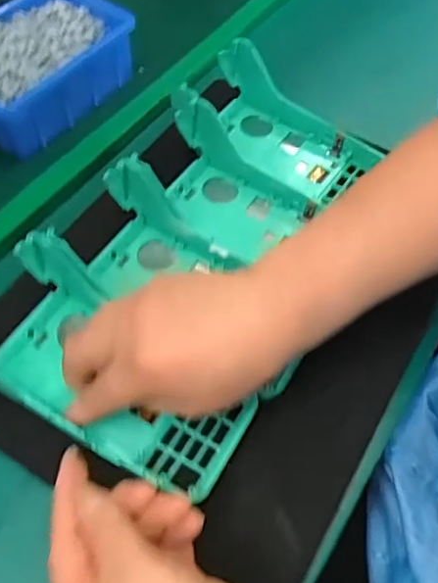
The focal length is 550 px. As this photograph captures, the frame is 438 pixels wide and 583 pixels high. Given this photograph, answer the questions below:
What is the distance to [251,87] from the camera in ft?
1.490

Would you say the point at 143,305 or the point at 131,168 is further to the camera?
the point at 131,168

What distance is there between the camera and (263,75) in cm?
43.8

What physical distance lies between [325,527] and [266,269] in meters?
0.148

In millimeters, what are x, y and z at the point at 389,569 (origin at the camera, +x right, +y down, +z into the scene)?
(114, 186, 363)

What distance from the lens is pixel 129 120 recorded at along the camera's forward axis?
0.468 m

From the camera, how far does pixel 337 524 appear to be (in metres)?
0.308

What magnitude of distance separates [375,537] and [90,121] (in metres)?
0.406

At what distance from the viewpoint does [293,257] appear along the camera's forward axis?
0.286 m

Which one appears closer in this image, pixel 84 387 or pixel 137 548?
pixel 137 548

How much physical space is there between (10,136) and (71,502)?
270 millimetres

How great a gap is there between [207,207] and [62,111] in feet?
0.461

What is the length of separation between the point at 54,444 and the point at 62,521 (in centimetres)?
6.9

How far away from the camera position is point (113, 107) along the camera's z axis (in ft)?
1.592

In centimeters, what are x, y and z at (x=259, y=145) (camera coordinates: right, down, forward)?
(3.3, -11.9, 44.6)

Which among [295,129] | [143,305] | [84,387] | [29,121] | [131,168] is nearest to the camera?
[143,305]

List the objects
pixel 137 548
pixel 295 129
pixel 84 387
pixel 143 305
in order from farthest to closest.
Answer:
pixel 295 129 > pixel 84 387 > pixel 143 305 > pixel 137 548

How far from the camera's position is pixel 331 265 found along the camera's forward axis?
0.276 meters

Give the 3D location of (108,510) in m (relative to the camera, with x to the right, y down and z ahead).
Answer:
(-0.052, 0.102, 0.258)

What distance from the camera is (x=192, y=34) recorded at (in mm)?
764

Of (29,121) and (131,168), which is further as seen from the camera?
(29,121)

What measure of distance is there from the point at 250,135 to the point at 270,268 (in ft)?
0.661

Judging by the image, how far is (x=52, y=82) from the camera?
0.406 metres
